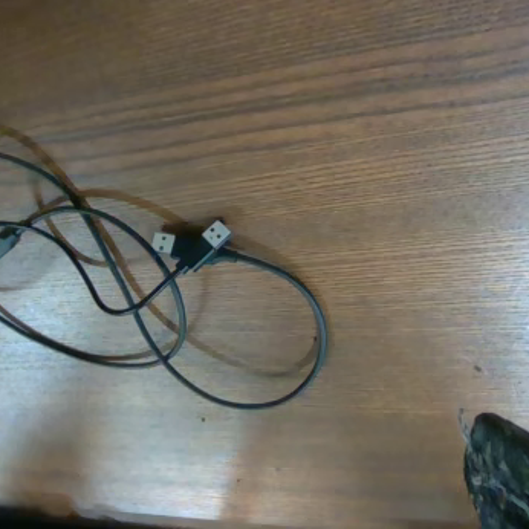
### A tray lid slides in from the camera's right side. Which is hidden first: the black USB plug @ [191, 248] or the small plug @ [3, 240]? Format: JSON
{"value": "the black USB plug"}

### In a left-right flipped copy of this picture, which side would the small plug @ [3, 240] be on relative to the black USB plug @ [191, 248], right or left? Format: JSON
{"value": "right"}

